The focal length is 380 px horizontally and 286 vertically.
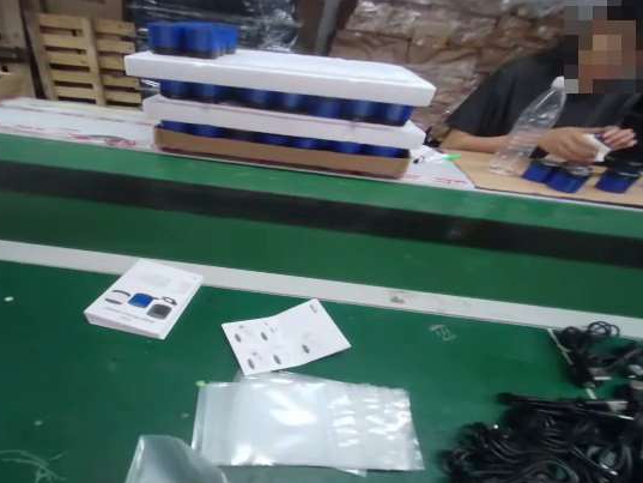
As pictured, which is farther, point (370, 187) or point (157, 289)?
point (370, 187)

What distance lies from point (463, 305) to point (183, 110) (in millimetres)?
651

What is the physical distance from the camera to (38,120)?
0.781 meters

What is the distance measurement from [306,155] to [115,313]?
575 mm

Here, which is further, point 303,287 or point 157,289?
point 303,287

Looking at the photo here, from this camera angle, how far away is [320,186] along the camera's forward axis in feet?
2.306

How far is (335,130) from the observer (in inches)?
29.37

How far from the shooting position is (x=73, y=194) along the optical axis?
1.889 feet

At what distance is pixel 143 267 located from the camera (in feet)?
1.214

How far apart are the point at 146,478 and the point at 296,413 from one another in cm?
11.7

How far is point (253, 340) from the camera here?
1.083 ft

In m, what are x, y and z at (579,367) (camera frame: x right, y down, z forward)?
(0.241, 0.160, 0.379)

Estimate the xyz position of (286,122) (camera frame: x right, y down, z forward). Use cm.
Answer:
(-7.1, -29.1, 73.7)

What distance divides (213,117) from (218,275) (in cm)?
48.3

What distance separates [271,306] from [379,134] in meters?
0.547

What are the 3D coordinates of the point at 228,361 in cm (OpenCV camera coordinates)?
(-8.1, 13.7, 30.5)

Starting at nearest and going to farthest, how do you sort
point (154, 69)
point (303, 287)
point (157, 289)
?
point (157, 289), point (303, 287), point (154, 69)

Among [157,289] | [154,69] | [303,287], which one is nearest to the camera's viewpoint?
[157,289]

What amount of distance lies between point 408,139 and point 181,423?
73.6 cm

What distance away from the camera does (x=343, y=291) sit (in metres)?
0.422

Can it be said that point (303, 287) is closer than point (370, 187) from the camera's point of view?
Yes

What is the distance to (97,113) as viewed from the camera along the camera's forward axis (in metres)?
0.909

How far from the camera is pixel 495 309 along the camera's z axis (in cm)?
44.8
